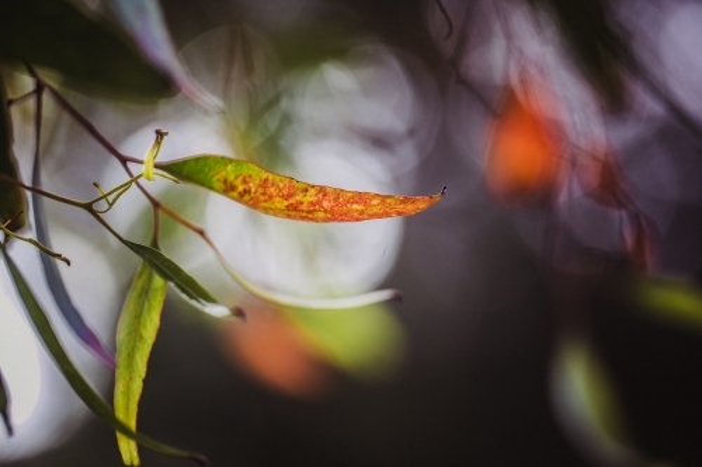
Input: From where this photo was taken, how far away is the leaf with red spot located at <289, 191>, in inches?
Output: Somewhere near 13.3 in.
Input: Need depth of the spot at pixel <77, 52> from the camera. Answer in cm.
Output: Roughly 38.0 cm.
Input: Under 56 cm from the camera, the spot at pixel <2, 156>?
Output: Yes.
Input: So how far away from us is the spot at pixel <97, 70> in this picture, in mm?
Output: Estimated at 381 mm.
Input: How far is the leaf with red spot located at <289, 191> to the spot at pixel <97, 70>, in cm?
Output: About 9.8 cm, straight-line.
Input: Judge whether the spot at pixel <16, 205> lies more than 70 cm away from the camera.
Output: No.
